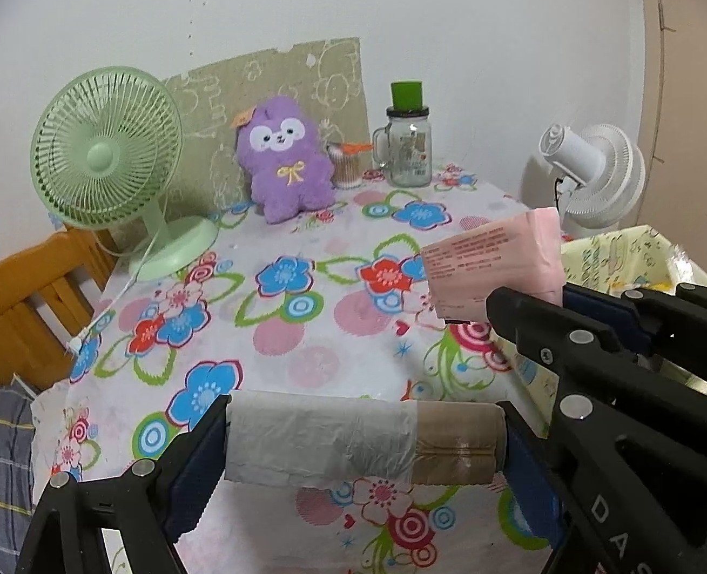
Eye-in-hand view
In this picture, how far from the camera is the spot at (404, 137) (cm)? 51.2
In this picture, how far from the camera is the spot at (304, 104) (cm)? 55.1
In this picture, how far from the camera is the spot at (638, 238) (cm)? 23.6
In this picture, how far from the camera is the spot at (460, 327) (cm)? 30.1
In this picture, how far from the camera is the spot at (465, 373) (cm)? 26.1
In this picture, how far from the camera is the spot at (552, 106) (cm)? 68.9
